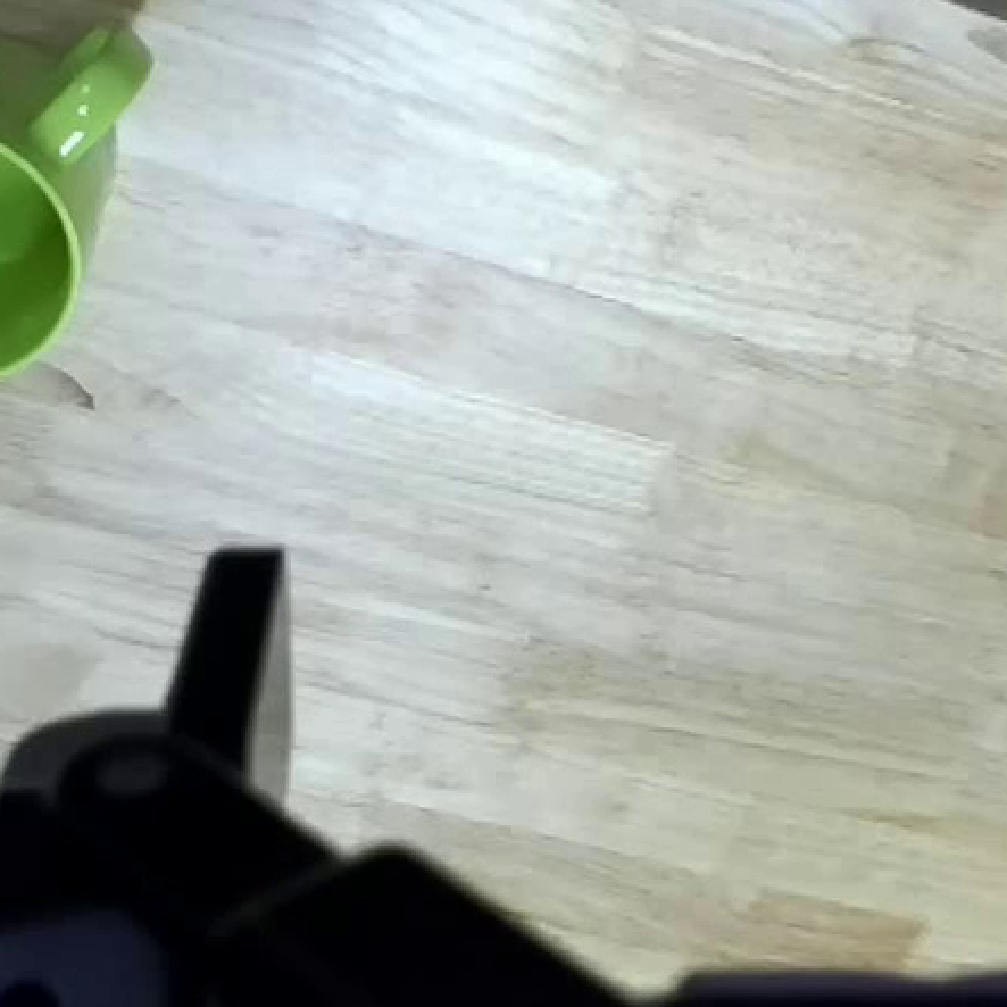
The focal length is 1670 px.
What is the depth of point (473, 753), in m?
0.721
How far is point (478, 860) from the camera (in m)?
0.752
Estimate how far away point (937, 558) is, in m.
0.681
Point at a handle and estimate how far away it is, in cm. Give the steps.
Pixel: (105, 69)
Opposite edges: (49, 155), (129, 31)
Size in pixels = sqrt((129 - 49)^2 + (155 - 31)^2) = 148 px
Actual size ≈ 4.6 cm
Depth = focal length * actual size / size in pixels = 1670 * 4.6 / 148 = 51.9 cm
